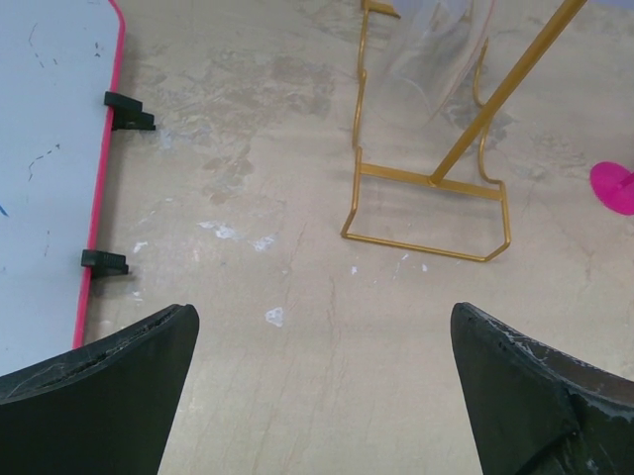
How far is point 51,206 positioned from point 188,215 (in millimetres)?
108

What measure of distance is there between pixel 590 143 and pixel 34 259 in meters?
0.600

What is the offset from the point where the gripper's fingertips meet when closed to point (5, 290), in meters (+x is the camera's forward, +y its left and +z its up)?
(0.138, 0.204, -0.008)

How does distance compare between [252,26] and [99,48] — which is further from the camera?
[252,26]

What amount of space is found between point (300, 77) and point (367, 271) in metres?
0.242

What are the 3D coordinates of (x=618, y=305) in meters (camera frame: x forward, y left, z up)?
(0.425, -0.319, -0.072)

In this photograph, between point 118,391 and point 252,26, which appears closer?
point 118,391

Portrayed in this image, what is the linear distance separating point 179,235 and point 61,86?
151 mm

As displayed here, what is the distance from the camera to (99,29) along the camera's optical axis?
0.408 meters

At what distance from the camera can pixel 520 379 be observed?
89 mm

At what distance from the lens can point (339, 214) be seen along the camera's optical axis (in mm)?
422

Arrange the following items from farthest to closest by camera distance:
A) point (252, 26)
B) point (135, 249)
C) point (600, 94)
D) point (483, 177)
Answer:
point (600, 94), point (252, 26), point (483, 177), point (135, 249)

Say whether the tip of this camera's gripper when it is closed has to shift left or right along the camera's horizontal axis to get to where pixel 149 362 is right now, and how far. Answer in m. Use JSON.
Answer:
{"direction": "left", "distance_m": 0.046}

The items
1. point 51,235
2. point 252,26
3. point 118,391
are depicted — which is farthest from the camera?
point 252,26

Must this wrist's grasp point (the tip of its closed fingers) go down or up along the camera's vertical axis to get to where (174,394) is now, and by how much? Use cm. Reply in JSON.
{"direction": "down", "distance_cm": 2.2}

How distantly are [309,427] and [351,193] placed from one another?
0.222 m

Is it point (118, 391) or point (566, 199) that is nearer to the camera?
point (118, 391)

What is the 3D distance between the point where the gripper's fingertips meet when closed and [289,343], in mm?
226

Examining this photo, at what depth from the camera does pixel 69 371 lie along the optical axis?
88 millimetres

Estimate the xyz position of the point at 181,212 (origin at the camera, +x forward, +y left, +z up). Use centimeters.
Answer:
(39.9, 12.3, 2.3)

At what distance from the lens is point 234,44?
49.5cm

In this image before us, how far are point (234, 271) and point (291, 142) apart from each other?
0.153 metres

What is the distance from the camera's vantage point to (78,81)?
37.5cm

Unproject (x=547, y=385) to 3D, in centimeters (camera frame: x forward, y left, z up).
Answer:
(7.7, -4.3, -2.8)

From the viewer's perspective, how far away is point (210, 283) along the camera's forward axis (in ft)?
1.229

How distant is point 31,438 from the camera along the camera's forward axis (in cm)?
7.3

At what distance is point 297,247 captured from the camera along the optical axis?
0.400m
